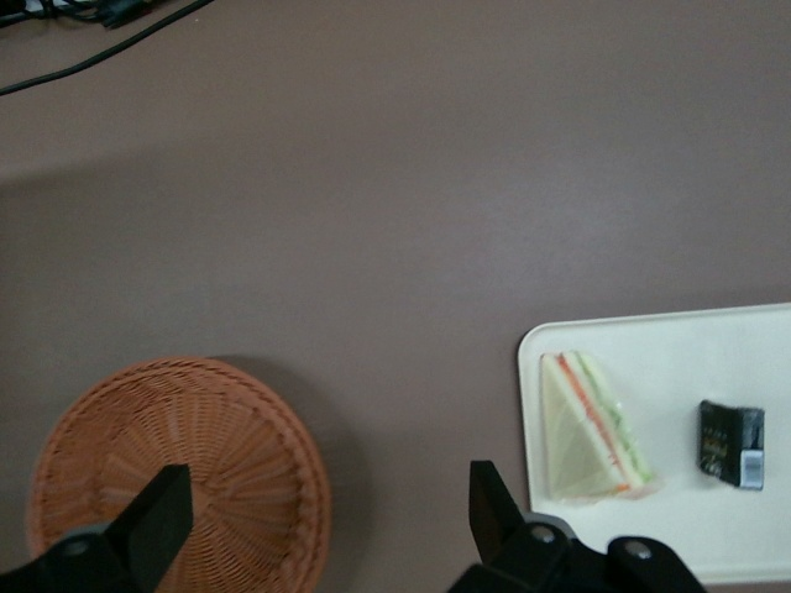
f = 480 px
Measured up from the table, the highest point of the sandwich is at 11.0 cm.
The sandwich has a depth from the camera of 40.1 cm.
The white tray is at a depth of 48.4 cm.
